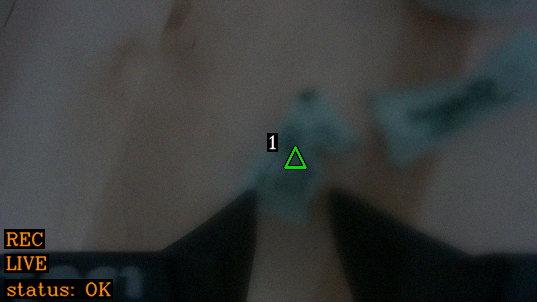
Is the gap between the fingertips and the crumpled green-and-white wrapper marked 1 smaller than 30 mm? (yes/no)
yes
